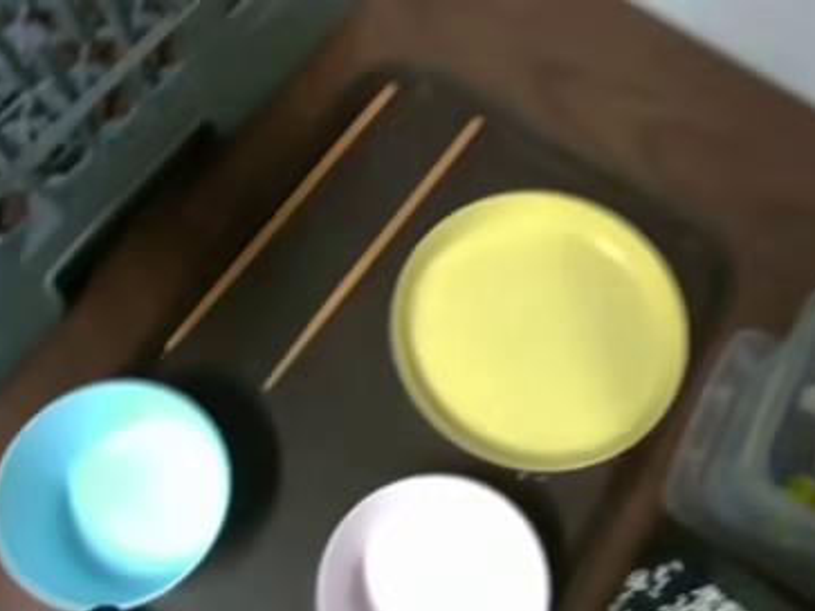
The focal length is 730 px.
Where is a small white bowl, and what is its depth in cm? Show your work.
Pixel: (434, 585)
Endpoints: (317, 594), (548, 594)
Apparent span = 548 − 317 = 231 px
True span ≈ 12.0 cm
Depth = focal length × true span ÷ apparent span = 730 × 12.0 ÷ 231 = 37.9 cm
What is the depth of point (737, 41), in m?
0.531
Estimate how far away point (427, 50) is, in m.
0.526
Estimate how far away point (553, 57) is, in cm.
53.4
